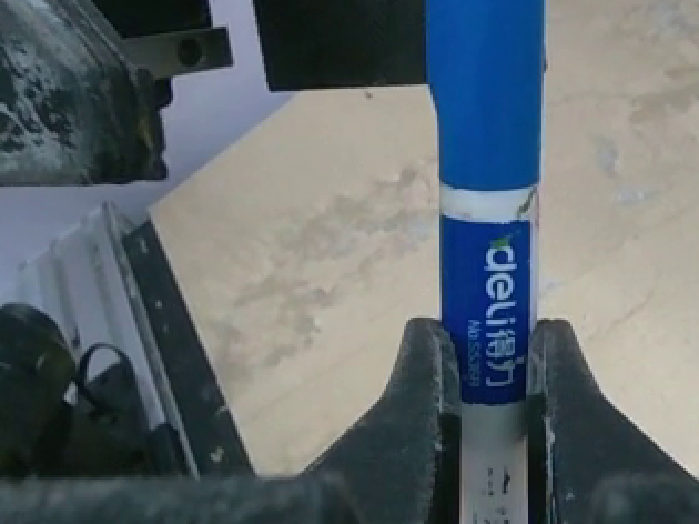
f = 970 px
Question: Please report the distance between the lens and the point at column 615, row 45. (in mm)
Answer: 595 mm

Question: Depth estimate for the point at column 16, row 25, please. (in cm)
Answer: 11.4 cm

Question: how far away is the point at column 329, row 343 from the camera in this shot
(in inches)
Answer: 22.5 in

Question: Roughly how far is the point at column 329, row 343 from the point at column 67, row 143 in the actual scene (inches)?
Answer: 18.1 in

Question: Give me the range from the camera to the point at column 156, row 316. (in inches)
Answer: 26.8 in

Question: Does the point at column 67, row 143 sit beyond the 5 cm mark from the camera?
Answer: yes

